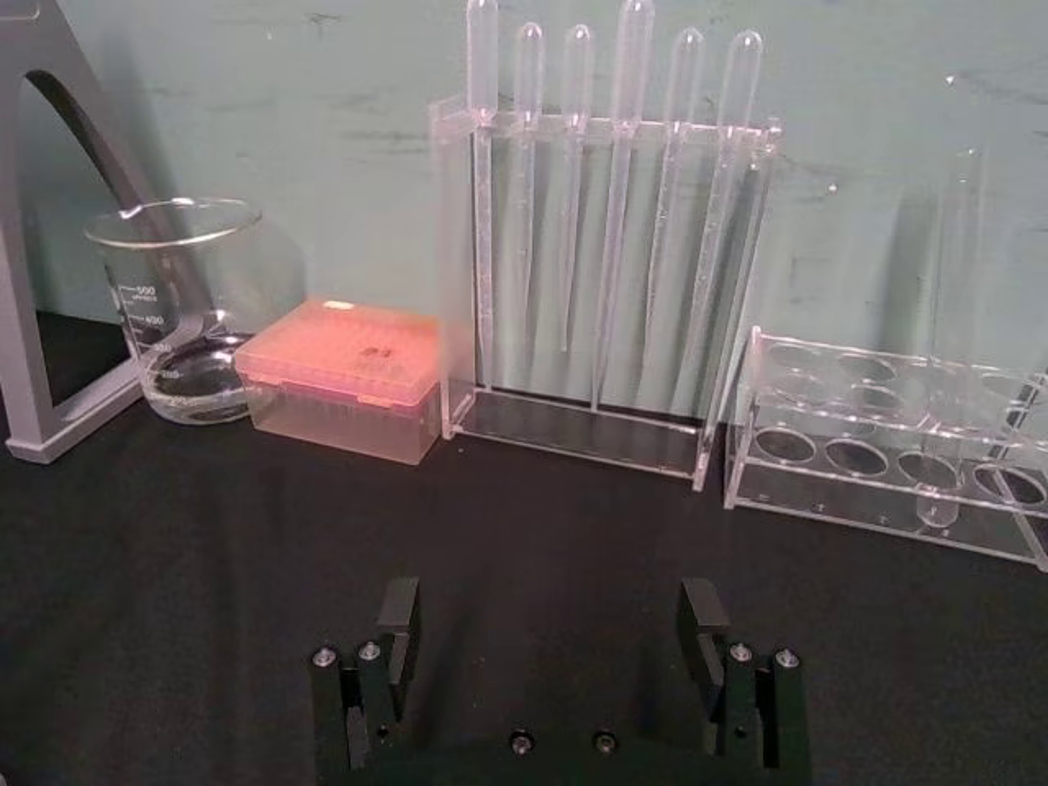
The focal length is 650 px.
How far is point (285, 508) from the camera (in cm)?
33.4
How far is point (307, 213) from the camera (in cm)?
41.5
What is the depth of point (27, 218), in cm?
48.1
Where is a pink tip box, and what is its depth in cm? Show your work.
Pixel: (343, 375)
Opposite edges: (236, 358), (439, 393)
Size in pixels = sqrt((439 - 236)^2 + (393 - 358)^2) = 206 px
Real size: about 11.9 cm
Depth = focal length * real size / size in pixels = 650 * 11.9 / 206 = 37.5 cm
